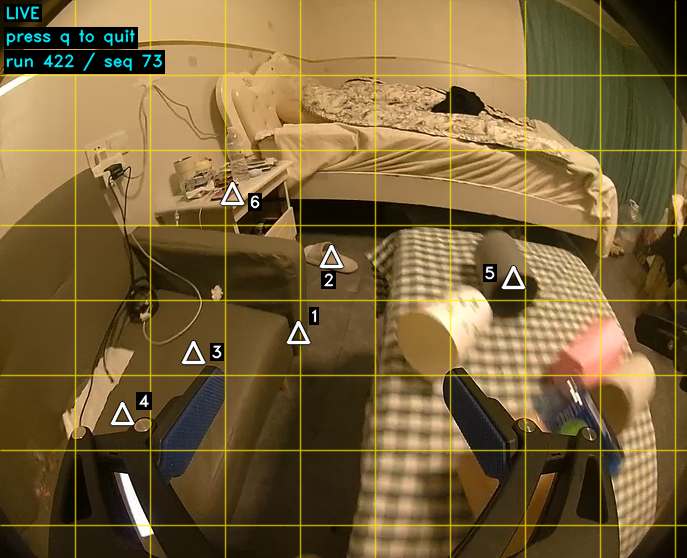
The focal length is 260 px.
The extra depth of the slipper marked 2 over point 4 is 32.6 in.
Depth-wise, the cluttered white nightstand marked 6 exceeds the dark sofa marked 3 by 9.6 in.
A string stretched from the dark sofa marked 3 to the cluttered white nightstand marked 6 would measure 20.1 in.
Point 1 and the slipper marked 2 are 24.3 in apart.
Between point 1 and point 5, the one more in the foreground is point 5.
